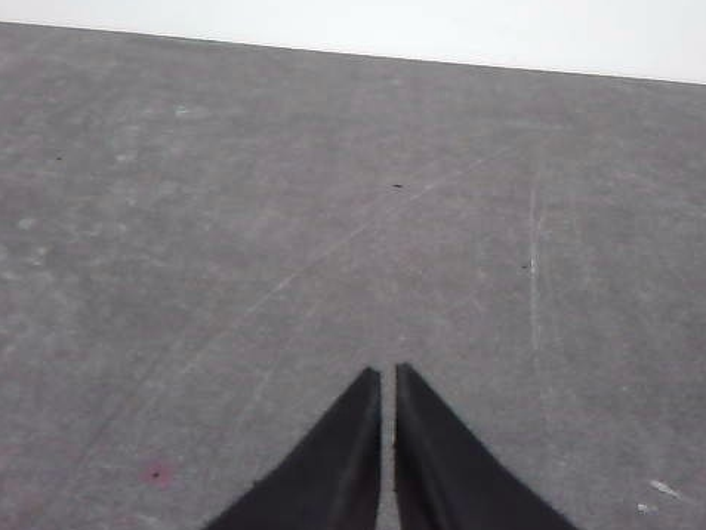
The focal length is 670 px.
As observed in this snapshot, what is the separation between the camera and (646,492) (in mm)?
260

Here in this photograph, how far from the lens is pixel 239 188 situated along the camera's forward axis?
438 millimetres

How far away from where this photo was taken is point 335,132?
0.523 metres

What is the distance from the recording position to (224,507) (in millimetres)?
246

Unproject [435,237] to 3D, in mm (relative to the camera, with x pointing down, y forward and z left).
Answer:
(-17, 405, -51)

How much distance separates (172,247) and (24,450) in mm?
142

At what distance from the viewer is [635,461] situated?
0.272 m

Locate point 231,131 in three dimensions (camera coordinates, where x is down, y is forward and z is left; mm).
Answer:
(-102, 511, 92)

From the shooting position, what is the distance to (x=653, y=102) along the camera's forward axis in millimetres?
643

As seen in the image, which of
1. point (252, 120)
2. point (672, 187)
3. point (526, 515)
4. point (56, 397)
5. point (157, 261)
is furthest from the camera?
point (252, 120)

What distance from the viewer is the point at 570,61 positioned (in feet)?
2.241

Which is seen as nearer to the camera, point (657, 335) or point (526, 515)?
point (526, 515)

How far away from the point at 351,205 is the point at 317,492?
0.353m

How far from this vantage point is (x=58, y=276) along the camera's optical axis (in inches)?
13.69

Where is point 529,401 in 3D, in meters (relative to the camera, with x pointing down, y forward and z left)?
(0.060, 0.296, -0.078)

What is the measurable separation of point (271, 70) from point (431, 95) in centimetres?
15.5

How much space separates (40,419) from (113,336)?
5.1 centimetres

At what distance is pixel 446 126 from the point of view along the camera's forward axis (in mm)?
553

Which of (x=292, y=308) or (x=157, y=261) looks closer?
(x=292, y=308)

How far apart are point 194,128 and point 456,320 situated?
0.277 m

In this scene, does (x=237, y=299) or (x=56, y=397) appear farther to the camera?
(x=237, y=299)

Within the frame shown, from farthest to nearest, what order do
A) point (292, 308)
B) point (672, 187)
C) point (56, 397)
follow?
point (672, 187) > point (292, 308) > point (56, 397)

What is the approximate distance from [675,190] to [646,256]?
0.112 meters
